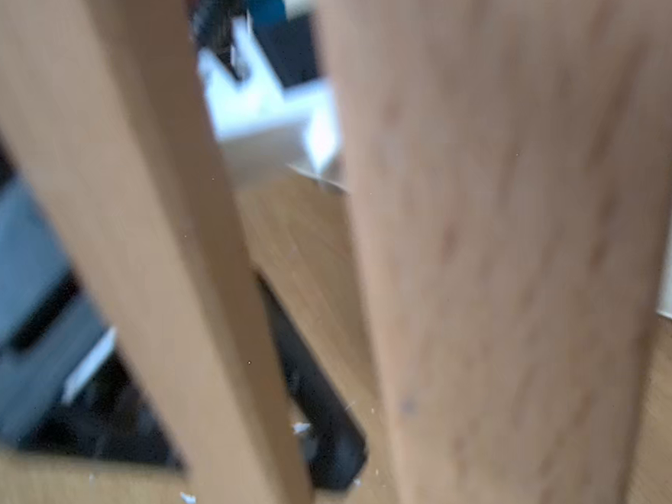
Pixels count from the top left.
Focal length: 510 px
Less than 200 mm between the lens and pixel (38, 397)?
Yep

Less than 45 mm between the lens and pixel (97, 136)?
Nope

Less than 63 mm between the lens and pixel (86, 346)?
Nope

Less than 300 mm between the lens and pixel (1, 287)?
Yep

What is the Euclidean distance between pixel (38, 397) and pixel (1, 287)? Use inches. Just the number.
1.0

